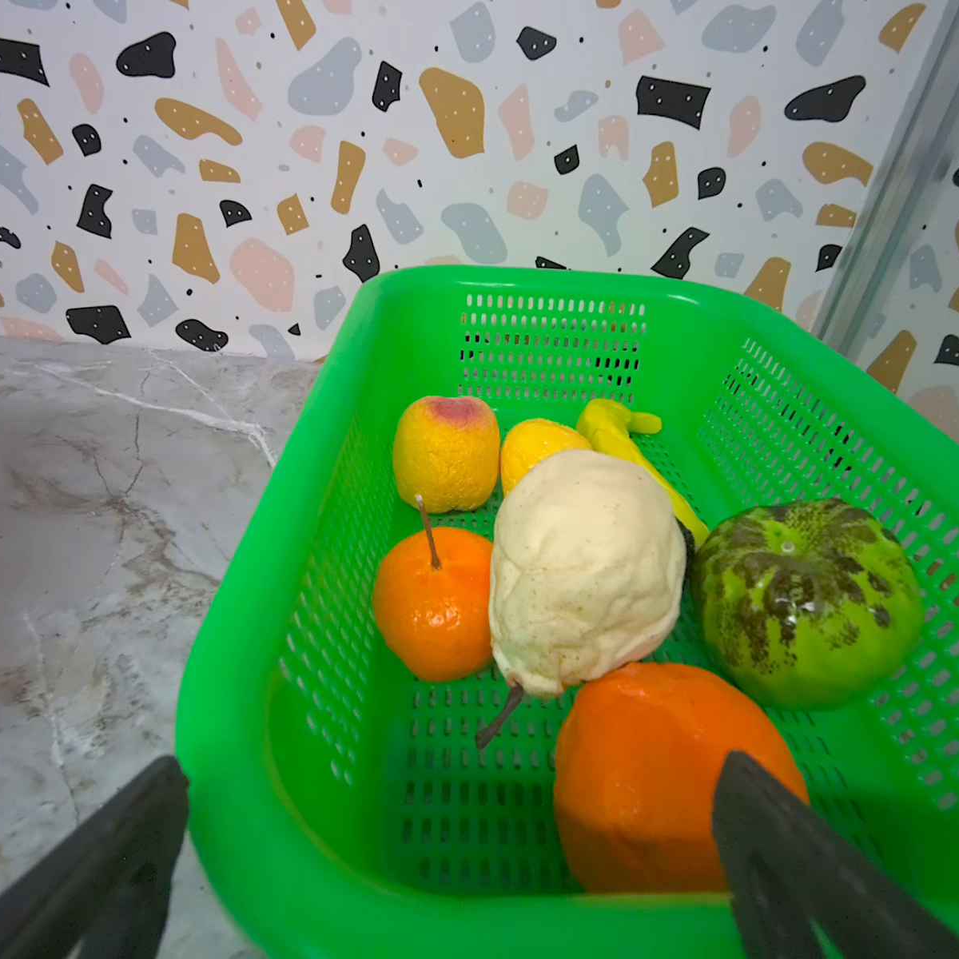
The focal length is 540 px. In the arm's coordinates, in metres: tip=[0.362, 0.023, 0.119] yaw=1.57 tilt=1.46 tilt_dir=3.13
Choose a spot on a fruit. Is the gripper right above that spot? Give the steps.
Fruit: pixel (585, 572)
Spot straight below the gripper: below the image
Offset right in the image ~ 0.043 m
Offset up in the image ~ 0.068 m
Image right, in the arm's axes = (cos(yaw), sin(yaw)) = (cos(1.57), sin(1.57)) = (0.001, 1.000)
Image up, in the arm's axes = (-sin(yaw), cos(yaw)) = (-1.000, 0.001)
Move = offset right * image right + offset up * image up = 0.043 * (0.001, 1.000) + 0.068 * (-1.000, 0.001) = (-0.068, 0.043) m
New position = tip + move = (0.362, 0.023) + (-0.068, 0.043) = (0.294, 0.066) m
Distance to move = sqrt((-0.068)**2 + 0.043**2) = 0.080 m
Lined up (within 0.02 m)? 0.080 >= 0.02, so no
